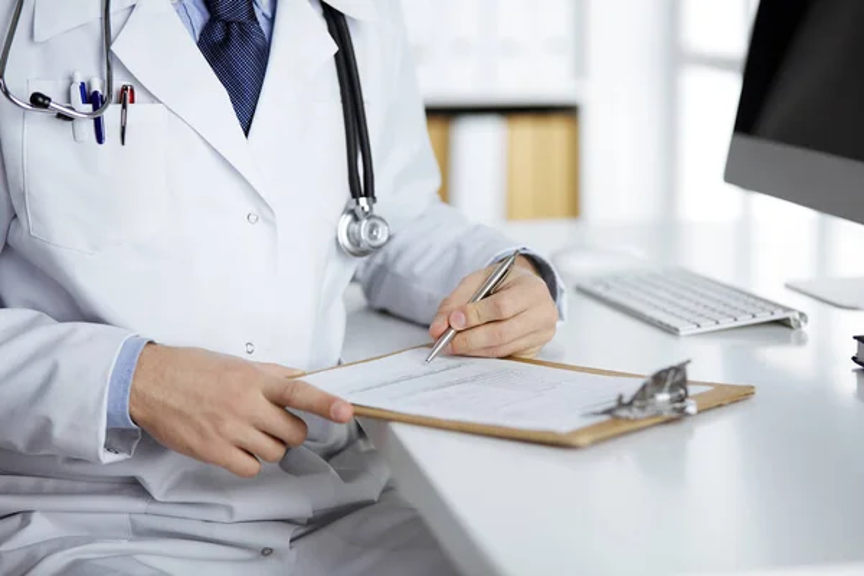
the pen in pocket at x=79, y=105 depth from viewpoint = 5.3 ft
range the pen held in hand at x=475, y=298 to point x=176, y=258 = 0.9 ft
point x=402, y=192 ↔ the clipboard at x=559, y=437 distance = 2.0 ft
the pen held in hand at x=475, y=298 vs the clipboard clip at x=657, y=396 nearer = The clipboard clip
